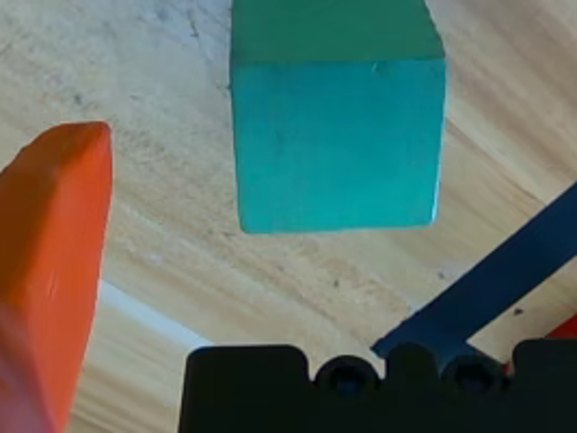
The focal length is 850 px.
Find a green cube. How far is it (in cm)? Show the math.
Position in the image: (338, 61)
Edge pixels: (234, 107), (444, 100)
Size in the image = √((444 - 234)² + (107 - 100)²) = 210 px
Actual size ≈ 4.0 cm
Depth = focal length × actual size / size in the image = 850 × 4.0 / 210 = 16.2 cm
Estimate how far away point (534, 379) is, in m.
0.075
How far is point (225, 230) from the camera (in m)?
0.226
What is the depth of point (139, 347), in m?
0.247
